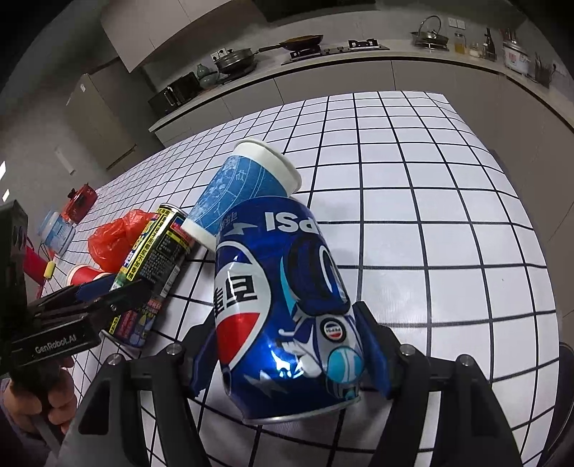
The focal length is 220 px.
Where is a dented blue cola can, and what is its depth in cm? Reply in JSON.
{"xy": [283, 305], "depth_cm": 7.7}
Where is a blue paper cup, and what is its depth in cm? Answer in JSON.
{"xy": [247, 187], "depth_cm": 13.4}
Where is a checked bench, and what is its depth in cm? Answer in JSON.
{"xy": [448, 222], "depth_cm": 13.0}
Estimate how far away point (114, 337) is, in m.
0.121
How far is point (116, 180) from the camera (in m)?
0.583
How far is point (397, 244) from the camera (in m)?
0.136
